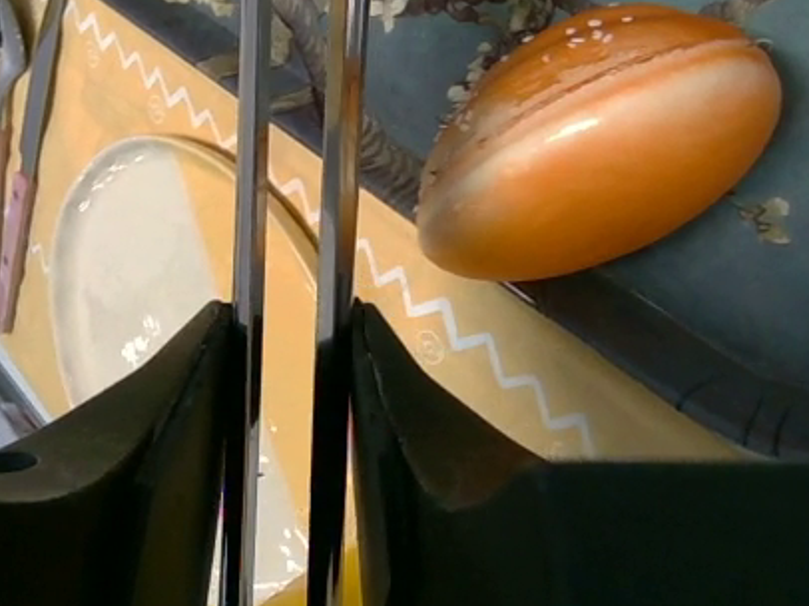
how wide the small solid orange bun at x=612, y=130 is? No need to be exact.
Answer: 48 millimetres
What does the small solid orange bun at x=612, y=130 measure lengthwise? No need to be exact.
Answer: 75 millimetres
